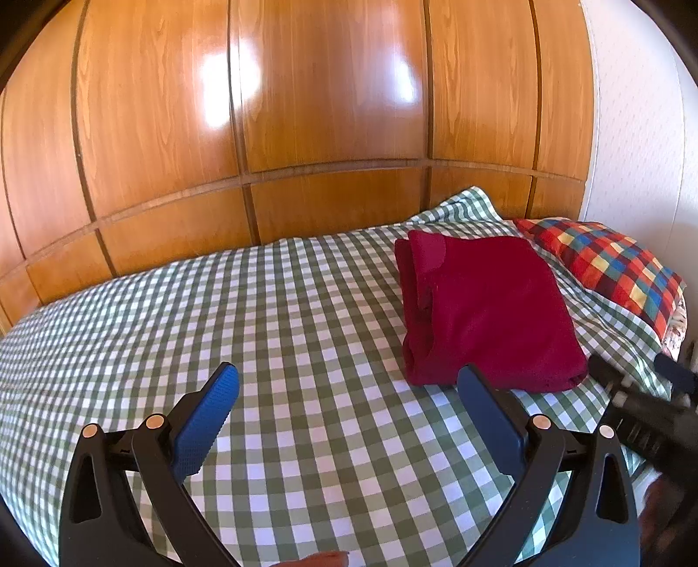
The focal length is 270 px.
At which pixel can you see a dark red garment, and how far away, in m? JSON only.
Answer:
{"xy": [489, 305], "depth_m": 0.252}

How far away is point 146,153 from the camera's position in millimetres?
365

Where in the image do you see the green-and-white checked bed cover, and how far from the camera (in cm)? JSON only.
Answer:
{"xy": [284, 314], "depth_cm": 34.4}

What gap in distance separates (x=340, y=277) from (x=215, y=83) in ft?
1.407

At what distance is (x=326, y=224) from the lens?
0.554 meters

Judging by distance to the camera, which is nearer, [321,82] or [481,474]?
[481,474]

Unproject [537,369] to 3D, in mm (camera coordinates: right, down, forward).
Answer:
(178, 72, 203)

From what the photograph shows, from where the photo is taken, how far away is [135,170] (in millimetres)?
375

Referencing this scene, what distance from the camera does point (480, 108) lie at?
46.9cm

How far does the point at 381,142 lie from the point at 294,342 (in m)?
0.419

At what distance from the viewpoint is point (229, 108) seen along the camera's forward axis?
373mm

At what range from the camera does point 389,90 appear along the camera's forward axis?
0.417 meters

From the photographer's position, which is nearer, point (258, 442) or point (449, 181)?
point (258, 442)

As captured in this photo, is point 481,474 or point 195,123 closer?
point 481,474

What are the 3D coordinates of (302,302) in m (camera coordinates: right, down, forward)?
(-0.063, 0.013, 0.363)

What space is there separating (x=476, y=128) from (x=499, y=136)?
84 mm

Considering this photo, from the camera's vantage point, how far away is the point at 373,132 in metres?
0.465

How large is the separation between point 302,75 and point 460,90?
343 millimetres

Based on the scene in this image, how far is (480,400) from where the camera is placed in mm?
79
